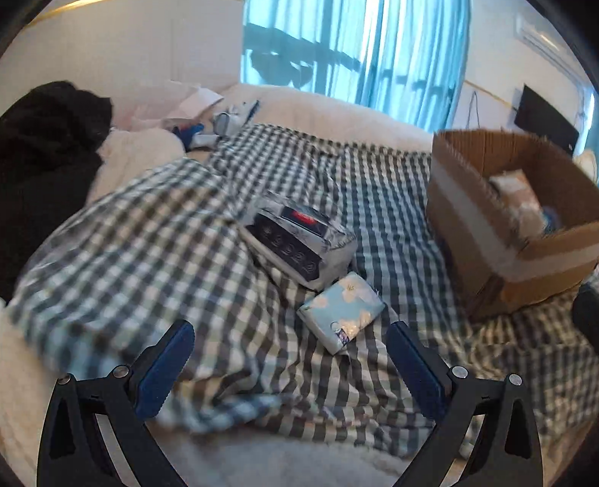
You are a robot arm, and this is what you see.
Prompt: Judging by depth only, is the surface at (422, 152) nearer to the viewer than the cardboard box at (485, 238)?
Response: no

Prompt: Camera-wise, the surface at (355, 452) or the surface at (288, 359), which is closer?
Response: surface at (355, 452)

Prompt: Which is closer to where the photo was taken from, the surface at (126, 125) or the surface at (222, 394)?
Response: surface at (222, 394)

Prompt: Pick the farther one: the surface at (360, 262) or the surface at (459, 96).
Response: surface at (459, 96)

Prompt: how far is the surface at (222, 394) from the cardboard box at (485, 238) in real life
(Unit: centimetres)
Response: 26.1

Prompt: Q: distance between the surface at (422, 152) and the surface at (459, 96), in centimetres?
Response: 185.9

